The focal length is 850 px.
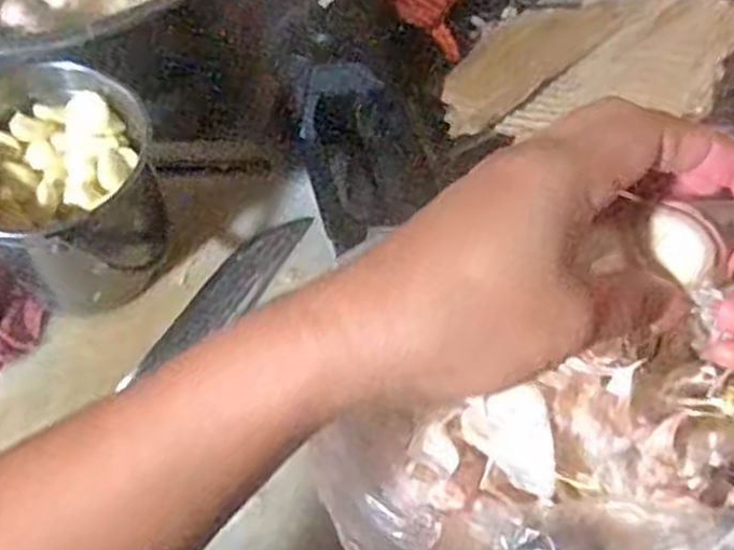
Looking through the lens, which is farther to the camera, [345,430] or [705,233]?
[345,430]

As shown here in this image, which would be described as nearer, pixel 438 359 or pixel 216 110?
pixel 438 359

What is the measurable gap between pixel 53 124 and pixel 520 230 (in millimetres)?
415

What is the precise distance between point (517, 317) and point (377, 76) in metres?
0.420

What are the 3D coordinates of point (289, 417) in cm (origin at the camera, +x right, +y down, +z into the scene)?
(-2.2, 4.1, 24.7)

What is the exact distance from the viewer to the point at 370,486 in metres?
0.402

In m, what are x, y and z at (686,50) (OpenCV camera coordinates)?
(0.180, -0.127, 0.477)

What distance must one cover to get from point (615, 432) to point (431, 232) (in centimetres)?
15.3

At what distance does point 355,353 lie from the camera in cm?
24.2

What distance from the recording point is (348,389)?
244 millimetres

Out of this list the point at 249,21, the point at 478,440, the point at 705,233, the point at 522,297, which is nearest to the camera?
the point at 522,297

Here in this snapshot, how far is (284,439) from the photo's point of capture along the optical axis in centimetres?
25.1

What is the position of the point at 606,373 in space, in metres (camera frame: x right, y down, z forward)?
(0.101, 0.041, 0.366)

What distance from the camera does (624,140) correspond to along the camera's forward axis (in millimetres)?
253

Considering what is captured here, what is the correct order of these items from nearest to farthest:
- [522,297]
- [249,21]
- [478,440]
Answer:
[522,297]
[478,440]
[249,21]

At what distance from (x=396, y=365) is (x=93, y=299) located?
15.37 inches

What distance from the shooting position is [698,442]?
0.371 metres

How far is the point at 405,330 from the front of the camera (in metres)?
0.241

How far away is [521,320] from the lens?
0.242 metres

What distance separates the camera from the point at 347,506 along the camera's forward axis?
0.410 meters

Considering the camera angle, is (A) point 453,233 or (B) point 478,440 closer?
(A) point 453,233

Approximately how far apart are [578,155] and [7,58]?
425mm

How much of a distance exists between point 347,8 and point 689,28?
27.6 cm
